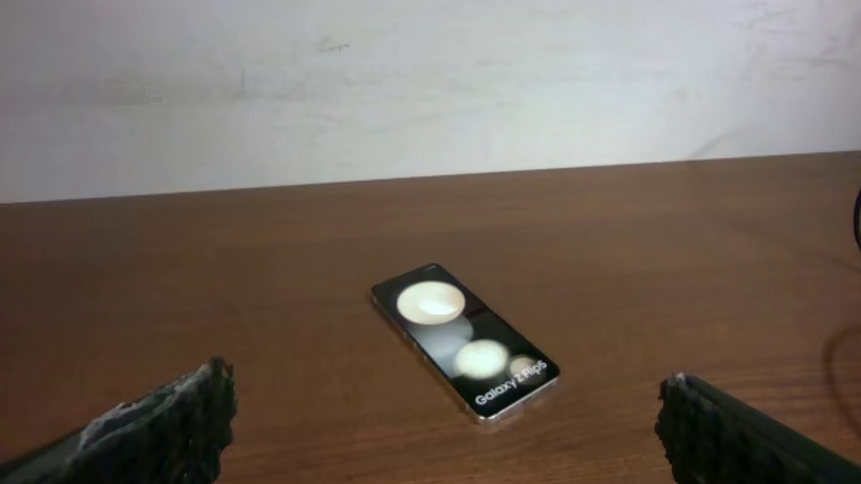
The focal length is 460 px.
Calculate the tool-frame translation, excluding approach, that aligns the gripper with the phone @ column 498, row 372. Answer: In the gripper's frame, pointing the fingers straight at the phone @ column 498, row 372 calls for a shift of 0.030 metres right and 0.152 metres down.
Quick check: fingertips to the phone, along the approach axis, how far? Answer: The fingertips would draw level with the phone after a forward move of 0.171 metres.
